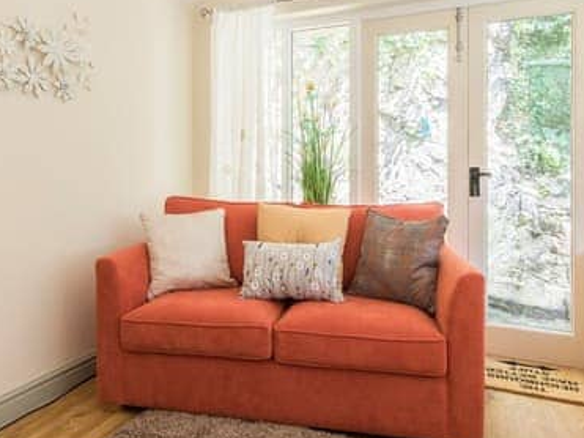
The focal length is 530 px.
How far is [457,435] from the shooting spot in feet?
6.77

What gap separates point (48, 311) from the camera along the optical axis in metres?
2.36

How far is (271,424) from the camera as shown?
2181mm

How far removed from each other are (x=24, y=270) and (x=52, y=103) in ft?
2.59

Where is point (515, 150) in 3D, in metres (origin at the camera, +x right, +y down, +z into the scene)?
(1.20, -0.38, 3.09)

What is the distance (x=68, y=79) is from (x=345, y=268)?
1.64 meters

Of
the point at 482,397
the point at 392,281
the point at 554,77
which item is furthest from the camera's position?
the point at 554,77

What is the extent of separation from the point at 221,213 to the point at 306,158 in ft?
2.55

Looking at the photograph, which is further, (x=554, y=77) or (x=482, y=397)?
(x=554, y=77)

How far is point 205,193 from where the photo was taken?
358 centimetres

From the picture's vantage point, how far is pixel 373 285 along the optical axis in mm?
2480

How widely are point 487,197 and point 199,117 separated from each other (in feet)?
6.19

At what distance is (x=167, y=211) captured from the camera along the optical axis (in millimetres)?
2903

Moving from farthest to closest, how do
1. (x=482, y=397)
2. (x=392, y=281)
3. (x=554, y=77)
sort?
1. (x=554, y=77)
2. (x=392, y=281)
3. (x=482, y=397)

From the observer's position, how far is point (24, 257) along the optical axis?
2204 mm

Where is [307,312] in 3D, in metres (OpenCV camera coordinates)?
(0.05, 0.38, 2.21)

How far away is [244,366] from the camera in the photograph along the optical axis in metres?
2.18

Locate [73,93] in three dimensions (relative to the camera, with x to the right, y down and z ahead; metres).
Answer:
(-1.08, -0.62, 2.46)

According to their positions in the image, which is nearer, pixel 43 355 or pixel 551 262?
pixel 43 355

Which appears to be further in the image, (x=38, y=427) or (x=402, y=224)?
(x=402, y=224)

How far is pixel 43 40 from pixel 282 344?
5.56ft

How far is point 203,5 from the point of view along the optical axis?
3523 millimetres

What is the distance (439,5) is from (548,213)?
4.28 feet
